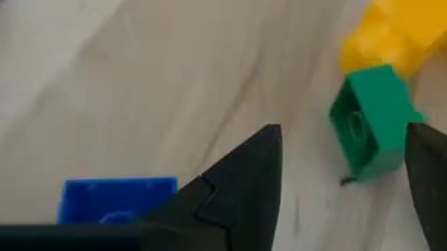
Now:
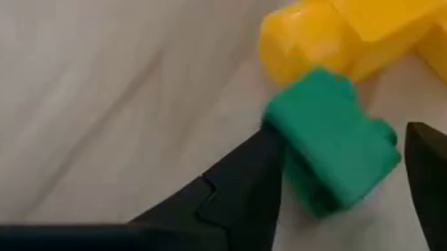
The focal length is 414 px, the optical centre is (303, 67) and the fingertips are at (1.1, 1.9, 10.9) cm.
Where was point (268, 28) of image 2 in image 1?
[347, 43]
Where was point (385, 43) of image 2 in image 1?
[429, 44]
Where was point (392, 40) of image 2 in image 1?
[434, 41]
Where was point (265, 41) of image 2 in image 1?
[348, 53]
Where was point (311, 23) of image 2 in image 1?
[378, 36]
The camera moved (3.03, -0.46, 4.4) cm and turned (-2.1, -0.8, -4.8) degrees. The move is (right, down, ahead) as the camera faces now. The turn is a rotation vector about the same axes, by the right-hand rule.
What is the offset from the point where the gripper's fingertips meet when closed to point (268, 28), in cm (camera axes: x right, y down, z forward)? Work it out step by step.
Match in image 1: (347, 43)
Lens distortion: small
Corrected for the turn = (347, 43) rotated by (2.1, 0.8, 4.8) degrees = (355, 32)
Disparity in x = 355 − 268 = 87 px
Pixels from centre = 355 − 303 = 52 px
Depth = (focal length × move right − pixels from centre × move ahead) / disparity = (414 × 3.03 − 52 × 4.4) / 87 = (1254.42 − 228.8) / 87 = 1025.62 / 87 = 11.8 cm
Right of the camera = (x − centre x) × depth / focal length = (268 − 303) × 11.8 / 414 = -1.0 cm
Down from the camera = (y − centre y) × depth / focal length = (28 − 67) × 11.8 / 414 = -1.1 cm
Offset = (right, down, depth) − fingertips = (-1.0, -1.1, 11.8) − (1.1, 1.9, 10.9) = (-2.1, -3.0, 0.9) cm
Is that point where the fingertips would close? no
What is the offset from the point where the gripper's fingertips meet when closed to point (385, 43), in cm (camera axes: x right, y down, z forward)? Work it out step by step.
Match in image 1: (429, 44)
Lens distortion: small
Corrected for the turn = (429, 44) rotated by (2.1, 0.8, 4.8) degrees = (438, 40)
Disparity in x = 438 − 385 = 53 px
Pixels from centre = 438 − 303 = 135 px
Depth = (focal length × move right − pixels from centre × move ahead) / disparity = (414 × 3.03 − 135 × 4.4) / 53 = (1254.42 − 594) / 53 = 660.42 / 53 = 12.5 cm
Right of the camera = (x − centre x) × depth / focal length = (385 − 303) × 12.5 / 414 = 2.5 cm
Down from the camera = (y − centre y) × depth / focal length = (43 − 67) × 12.5 / 414 = -0.7 cm
Offset = (right, down, depth) − fingertips = (2.5, -0.7, 12.5) − (1.1, 1.9, 10.9) = (1.4, -2.6, 1.6) cm
Is that point where the fingertips would close? no
